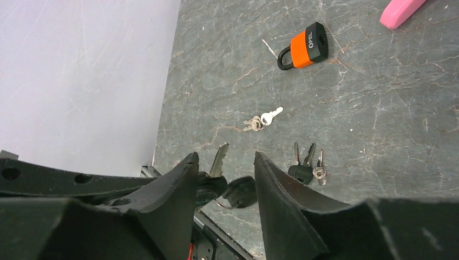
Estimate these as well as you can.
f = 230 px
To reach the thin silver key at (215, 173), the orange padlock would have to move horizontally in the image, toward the left.
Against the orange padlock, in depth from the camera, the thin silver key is closer.
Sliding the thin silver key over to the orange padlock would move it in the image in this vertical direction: up.
